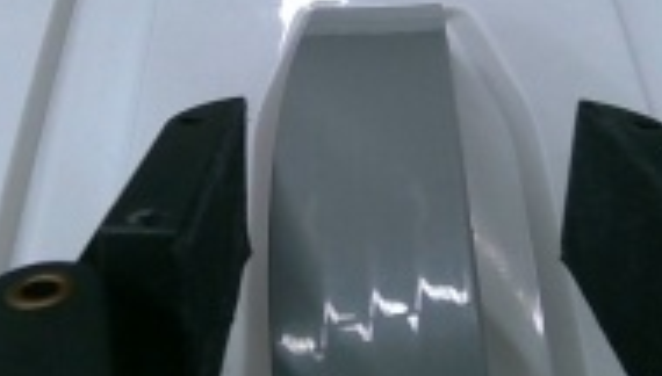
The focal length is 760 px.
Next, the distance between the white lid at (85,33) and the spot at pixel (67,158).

0.030 m

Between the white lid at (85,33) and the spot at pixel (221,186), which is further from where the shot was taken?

The white lid at (85,33)

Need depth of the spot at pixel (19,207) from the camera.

0.136 m

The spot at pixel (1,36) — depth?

0.150 m

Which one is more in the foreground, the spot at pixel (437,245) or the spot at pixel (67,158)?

The spot at pixel (437,245)

